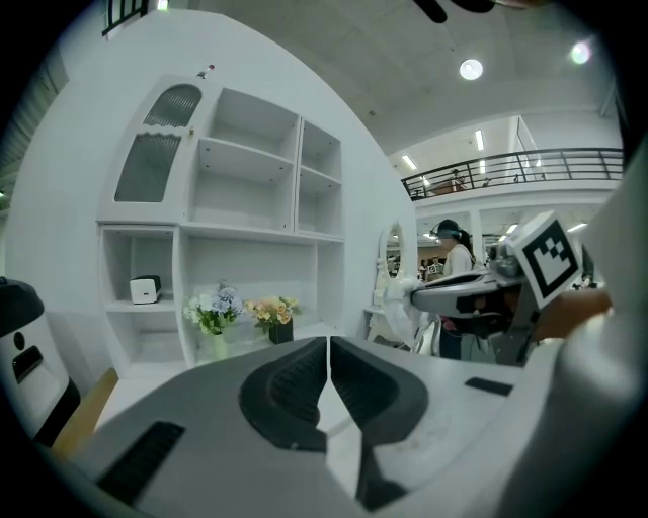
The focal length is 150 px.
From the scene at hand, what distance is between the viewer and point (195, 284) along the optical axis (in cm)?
56.2

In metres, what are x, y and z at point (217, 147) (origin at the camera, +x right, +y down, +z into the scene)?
(-0.409, -0.425, 0.423)

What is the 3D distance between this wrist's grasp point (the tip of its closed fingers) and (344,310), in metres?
0.726

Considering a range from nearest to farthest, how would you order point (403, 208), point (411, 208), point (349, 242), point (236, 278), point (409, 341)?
point (409, 341)
point (236, 278)
point (349, 242)
point (403, 208)
point (411, 208)

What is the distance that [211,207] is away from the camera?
591mm

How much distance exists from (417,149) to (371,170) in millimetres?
4674

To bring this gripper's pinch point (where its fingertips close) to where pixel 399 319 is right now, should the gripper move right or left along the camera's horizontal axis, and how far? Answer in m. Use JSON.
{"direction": "right", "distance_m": 0.078}

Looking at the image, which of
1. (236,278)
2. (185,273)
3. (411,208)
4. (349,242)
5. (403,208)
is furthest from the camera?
(411,208)

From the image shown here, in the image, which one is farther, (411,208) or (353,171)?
(411,208)

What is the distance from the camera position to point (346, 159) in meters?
1.144

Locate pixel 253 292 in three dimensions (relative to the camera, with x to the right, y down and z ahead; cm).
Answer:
(-37.3, 17.2, 73.5)

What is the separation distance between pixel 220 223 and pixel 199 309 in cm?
41.1

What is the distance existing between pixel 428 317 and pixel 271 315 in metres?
0.489

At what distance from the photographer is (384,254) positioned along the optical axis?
141.1cm

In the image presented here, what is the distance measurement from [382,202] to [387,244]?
448 millimetres

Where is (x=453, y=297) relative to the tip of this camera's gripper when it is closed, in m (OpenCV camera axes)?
(0.131, -0.011, 0.026)

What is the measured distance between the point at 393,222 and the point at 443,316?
1.583 meters

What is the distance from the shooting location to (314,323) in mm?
924

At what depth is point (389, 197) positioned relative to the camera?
1.605m

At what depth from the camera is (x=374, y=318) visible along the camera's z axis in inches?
48.47

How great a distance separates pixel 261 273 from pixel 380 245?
3.665 feet

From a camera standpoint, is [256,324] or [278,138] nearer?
[256,324]

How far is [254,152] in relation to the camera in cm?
49.5

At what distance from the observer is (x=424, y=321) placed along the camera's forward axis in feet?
0.604

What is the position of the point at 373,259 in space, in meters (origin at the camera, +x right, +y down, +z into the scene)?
(0.435, -0.002, 1.366)

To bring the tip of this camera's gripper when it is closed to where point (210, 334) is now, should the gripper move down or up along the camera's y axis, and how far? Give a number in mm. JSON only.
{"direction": "down", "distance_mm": 227}

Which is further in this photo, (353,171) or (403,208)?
(403,208)
